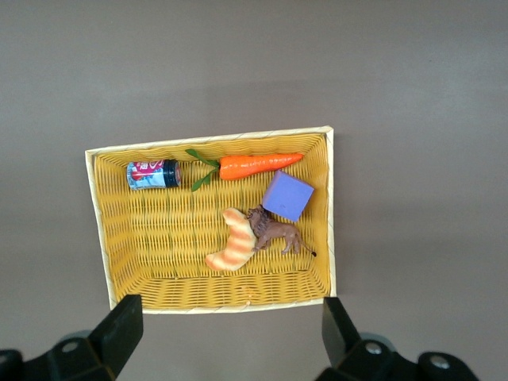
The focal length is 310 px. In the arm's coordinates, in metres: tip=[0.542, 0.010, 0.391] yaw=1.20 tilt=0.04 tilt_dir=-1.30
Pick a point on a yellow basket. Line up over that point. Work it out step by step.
Yellow basket: pixel (152, 230)
Spot straight below the gripper: (254, 194)
Gap right in the picture: about -0.191 m
Gap up in the picture: about -0.064 m
Picture right, in the arm's axes = (cos(yaw), sin(yaw)) = (cos(1.20), sin(1.20)) = (0.362, 0.932)
Picture up, in the arm's axes = (-sin(yaw), cos(yaw)) = (-0.932, 0.362)
Move = gap right * picture right + gap up * picture up = -0.191 * (0.362, 0.932) + (-0.064) * (-0.932, 0.362) = (-0.009, -0.201) m
Goal = tip + move = (0.542, 0.010) + (-0.009, -0.201) = (0.533, -0.191) m
Length of the move = sqrt((-0.009)^2 + (-0.201)^2) = 0.201 m
Lined up before the move (within 0.02 m)? 0.201 >= 0.02, so no
